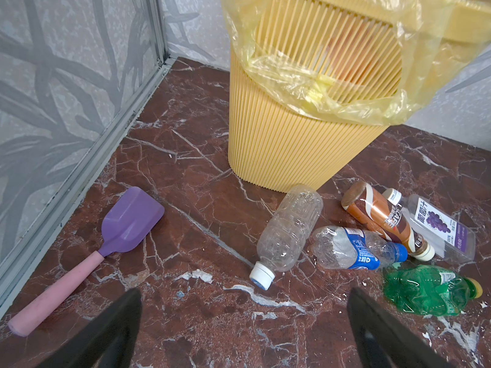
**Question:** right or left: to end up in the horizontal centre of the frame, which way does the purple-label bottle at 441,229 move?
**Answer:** left

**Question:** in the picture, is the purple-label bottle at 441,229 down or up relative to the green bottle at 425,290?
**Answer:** up

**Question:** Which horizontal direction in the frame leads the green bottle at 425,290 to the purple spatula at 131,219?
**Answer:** left

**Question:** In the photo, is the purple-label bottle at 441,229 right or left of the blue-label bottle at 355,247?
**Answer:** right

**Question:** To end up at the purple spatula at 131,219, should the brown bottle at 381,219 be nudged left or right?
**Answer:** left

